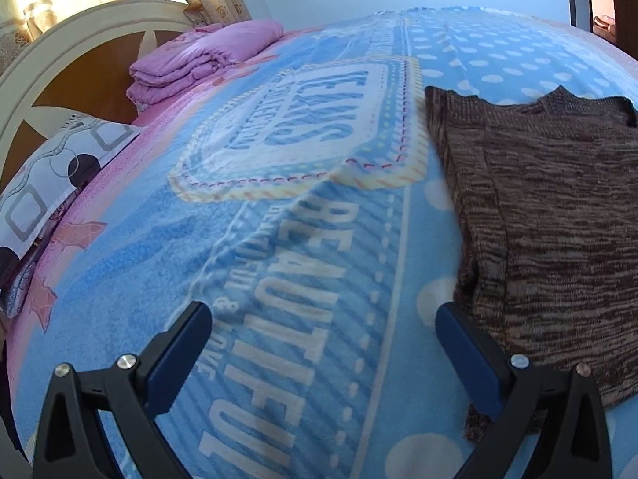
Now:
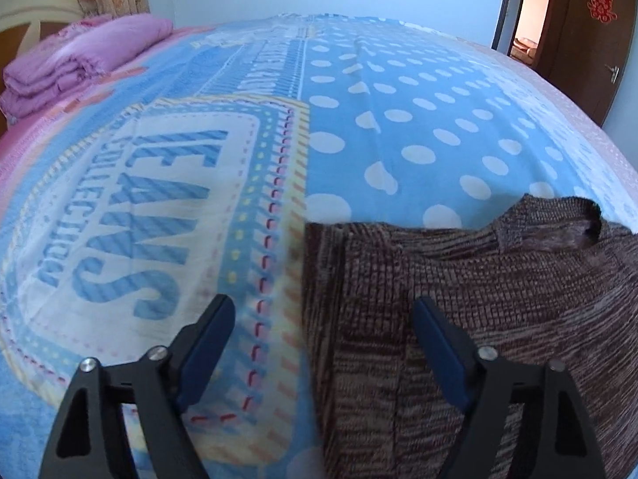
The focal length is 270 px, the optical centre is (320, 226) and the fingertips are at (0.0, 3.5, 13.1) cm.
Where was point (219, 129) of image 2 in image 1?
[362, 70]
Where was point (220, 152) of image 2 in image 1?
[366, 79]
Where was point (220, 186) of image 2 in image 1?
[370, 92]
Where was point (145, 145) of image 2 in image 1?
[309, 83]
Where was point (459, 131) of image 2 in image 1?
[523, 69]
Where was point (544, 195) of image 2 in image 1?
[586, 97]
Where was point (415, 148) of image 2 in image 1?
[490, 76]
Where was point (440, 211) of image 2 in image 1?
[507, 100]
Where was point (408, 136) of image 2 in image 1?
[485, 71]
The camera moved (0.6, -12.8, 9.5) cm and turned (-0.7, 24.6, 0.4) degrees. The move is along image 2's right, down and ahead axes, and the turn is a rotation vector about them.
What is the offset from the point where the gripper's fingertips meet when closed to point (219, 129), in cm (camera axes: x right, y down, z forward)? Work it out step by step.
Match in image 1: (362, 70)
Lens distortion: too large to triangulate
Depth: about 21.9 cm
Right of the camera: about -9.1 cm
Down from the camera: about -8.8 cm
Offset = (right, down, depth) - fingertips = (-9.1, -8.8, 21.9) - (0.0, 3.5, 13.1) = (-9.1, -12.3, 8.8) cm
Between the fingers? no
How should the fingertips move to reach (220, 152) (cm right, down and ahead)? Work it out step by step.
Match in image 1: (366, 79)
Lens distortion: too large to triangulate
Depth: about 19.8 cm
Right of the camera: about -7.9 cm
Down from the camera: about -5.9 cm
Offset = (right, down, depth) - fingertips = (-7.9, -5.9, 19.8) - (0.0, 3.5, 13.1) = (-7.9, -9.4, 6.7) cm
Between the fingers? no
